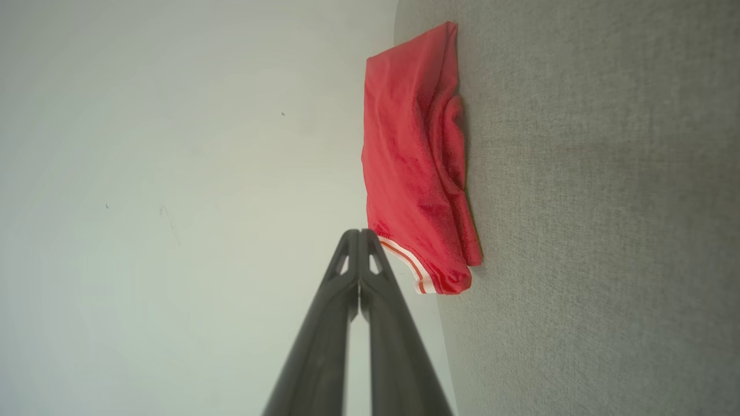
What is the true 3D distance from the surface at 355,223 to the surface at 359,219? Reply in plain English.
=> The real-world distance between the surface at 355,223 and the surface at 359,219 is approximately 1.2 cm.
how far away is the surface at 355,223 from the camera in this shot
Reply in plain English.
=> The depth of the surface at 355,223 is 62.5 cm.
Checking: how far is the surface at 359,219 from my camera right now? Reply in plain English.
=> Along the camera's viewing axis, the surface at 359,219 is 62.4 cm out.
